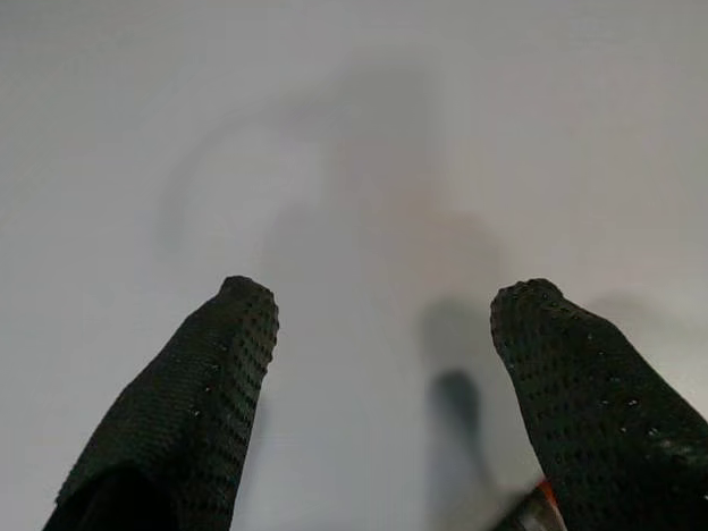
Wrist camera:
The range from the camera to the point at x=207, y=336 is 7.3cm.
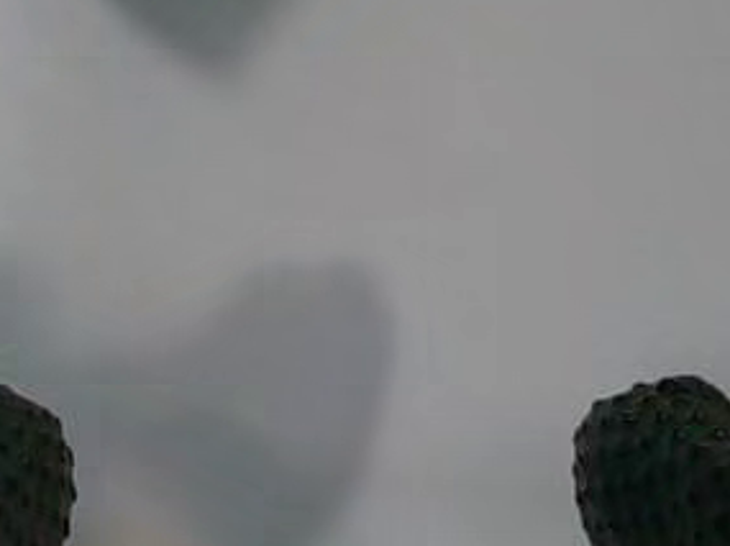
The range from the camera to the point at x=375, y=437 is 14.4cm.
